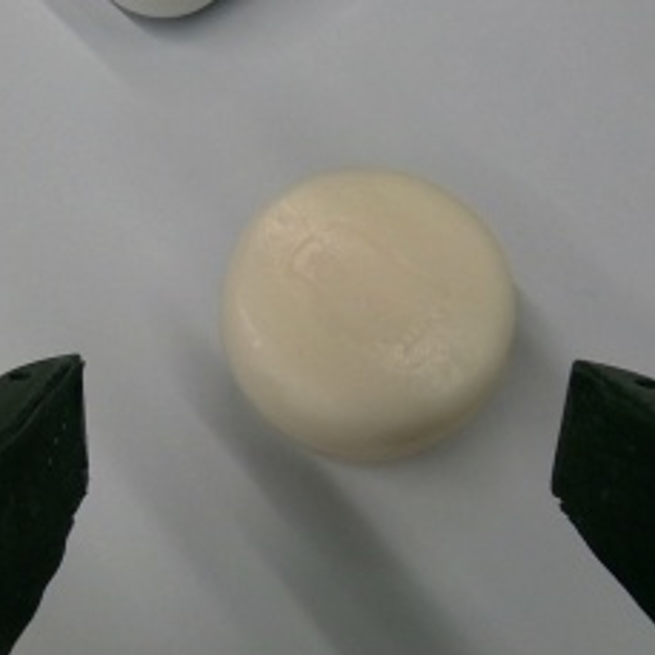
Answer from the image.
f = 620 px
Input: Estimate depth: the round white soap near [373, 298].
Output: Roughly 13.1 centimeters
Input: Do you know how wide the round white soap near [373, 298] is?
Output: Roughly 6.1 centimeters
